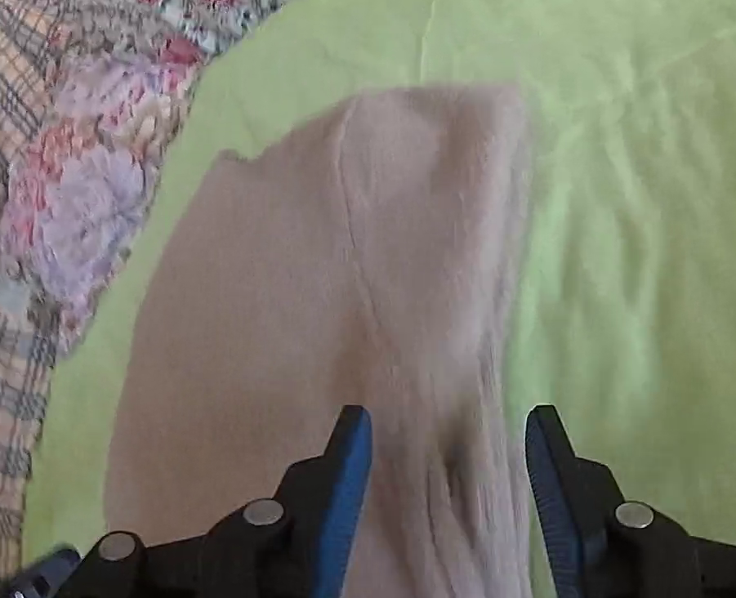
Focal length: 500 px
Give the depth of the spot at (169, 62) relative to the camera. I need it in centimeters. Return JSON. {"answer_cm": 64.4}
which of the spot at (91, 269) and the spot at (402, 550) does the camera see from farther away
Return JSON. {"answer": "spot at (91, 269)"}
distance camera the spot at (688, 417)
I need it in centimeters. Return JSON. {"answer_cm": 13.1}
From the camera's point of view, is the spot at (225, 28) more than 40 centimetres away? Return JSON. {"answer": true}
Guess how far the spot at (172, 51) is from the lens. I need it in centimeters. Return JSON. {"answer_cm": 62.8}
